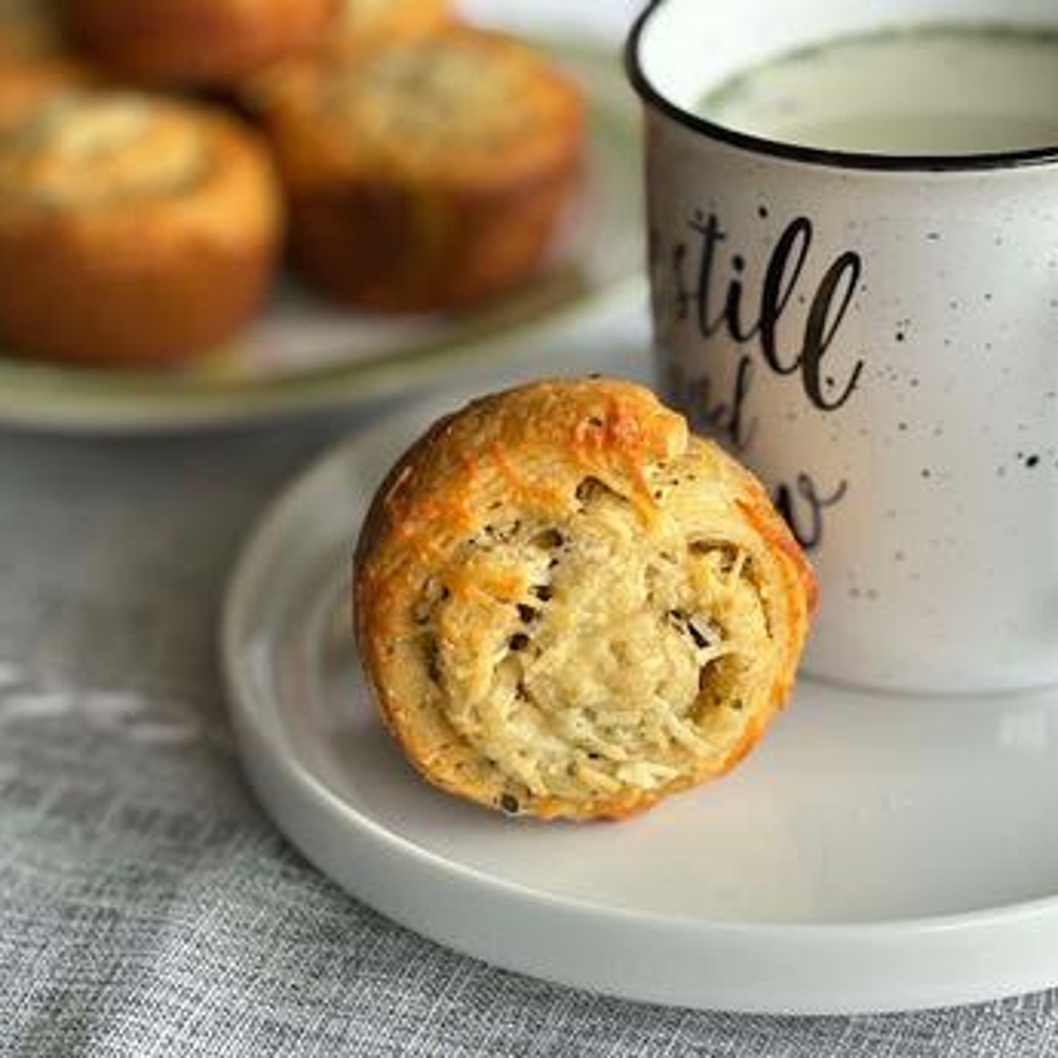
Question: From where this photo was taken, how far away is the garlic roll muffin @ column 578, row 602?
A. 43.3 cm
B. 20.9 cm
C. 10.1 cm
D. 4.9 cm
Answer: A

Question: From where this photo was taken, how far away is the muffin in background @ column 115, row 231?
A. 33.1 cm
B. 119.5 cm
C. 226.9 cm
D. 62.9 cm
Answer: D

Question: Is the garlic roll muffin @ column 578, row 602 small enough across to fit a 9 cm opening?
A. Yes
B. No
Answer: A

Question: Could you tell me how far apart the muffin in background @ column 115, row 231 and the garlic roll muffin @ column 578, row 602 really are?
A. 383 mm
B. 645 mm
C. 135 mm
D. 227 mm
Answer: D

